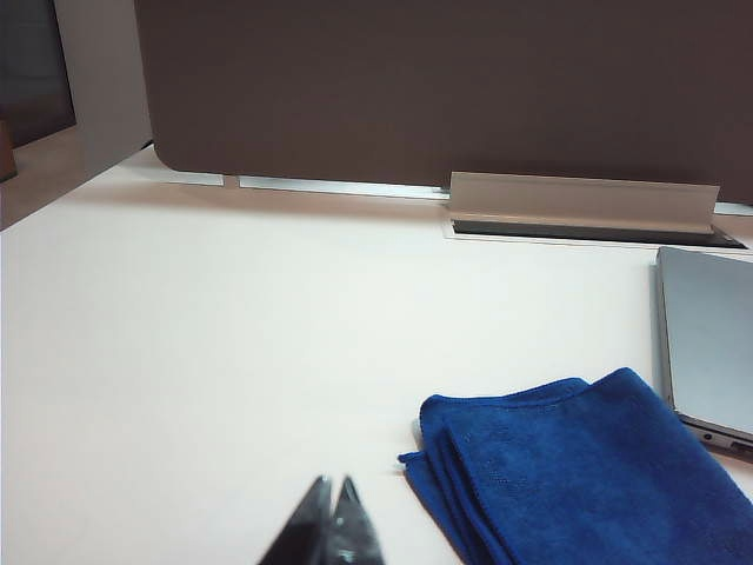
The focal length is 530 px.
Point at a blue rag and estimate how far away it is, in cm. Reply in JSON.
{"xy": [588, 472], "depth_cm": 30.6}
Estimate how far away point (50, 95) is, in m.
3.171
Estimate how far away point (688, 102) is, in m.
0.703
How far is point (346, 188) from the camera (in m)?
0.794
